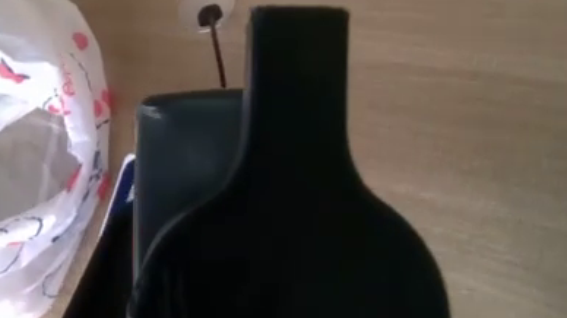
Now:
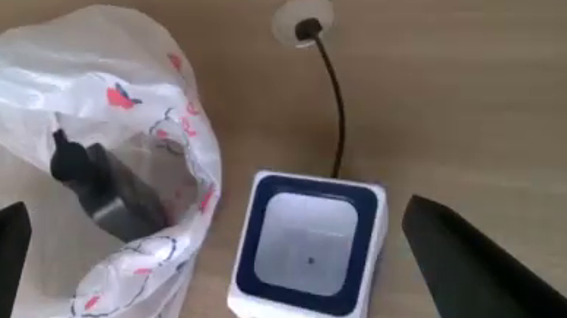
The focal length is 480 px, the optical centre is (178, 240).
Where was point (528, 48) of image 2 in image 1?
[397, 51]
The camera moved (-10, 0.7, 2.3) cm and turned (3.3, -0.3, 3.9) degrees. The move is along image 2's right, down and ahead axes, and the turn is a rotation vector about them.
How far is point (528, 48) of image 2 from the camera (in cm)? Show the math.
In image 1: (397, 51)
Lens distortion: small
With the camera's turn undone = (397, 51) rotated by (-3.3, 0.3, -3.9) degrees = (383, 68)
Disparity in x = 383 - 528 = -145 px
Pixels from centre = 383 - 178 = 205 px
Depth = (focal length * move right - pixels from centre * move ahead) / disparity = (480 * (-10) - 205 * 2.3) / (-145) = (-4800 - 471.5) / (-145) = -5271.5 / (-145) = 36.4 cm
